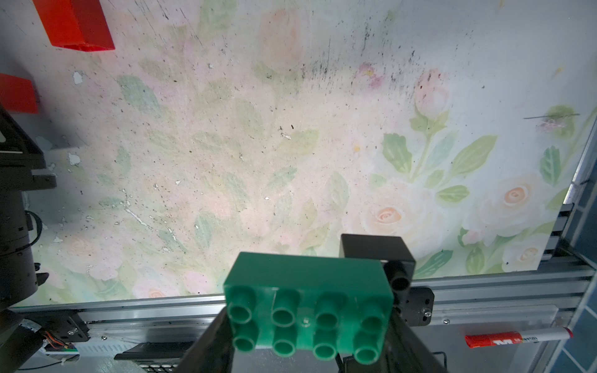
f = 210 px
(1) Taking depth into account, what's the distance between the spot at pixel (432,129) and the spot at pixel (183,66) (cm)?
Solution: 27.0 centimetres
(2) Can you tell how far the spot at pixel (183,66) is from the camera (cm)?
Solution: 21.8 centimetres
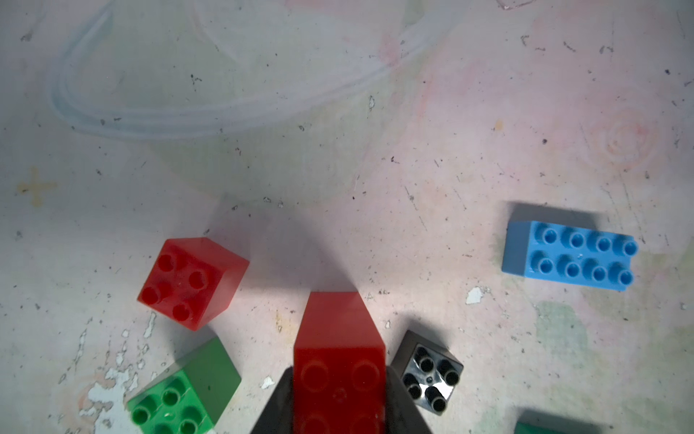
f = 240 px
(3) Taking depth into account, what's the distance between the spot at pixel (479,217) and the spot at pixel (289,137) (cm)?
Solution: 13.2 centimetres
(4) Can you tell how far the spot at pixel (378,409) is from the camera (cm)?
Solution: 8.2 centimetres
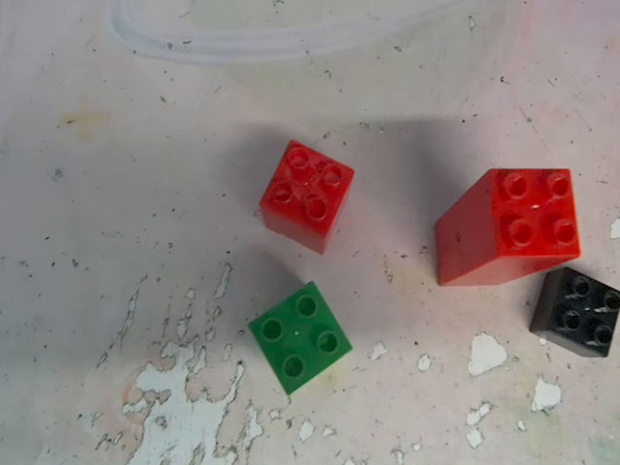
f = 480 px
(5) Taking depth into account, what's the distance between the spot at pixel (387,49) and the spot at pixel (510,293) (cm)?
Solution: 14.1 centimetres
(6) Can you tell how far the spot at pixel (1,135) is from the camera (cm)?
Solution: 25.6 centimetres
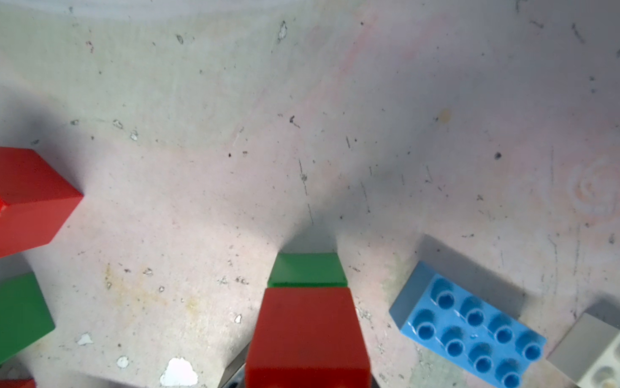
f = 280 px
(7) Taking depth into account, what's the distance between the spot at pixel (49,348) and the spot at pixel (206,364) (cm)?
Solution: 8.9 centimetres
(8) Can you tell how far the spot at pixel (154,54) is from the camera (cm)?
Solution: 14.2 centimetres
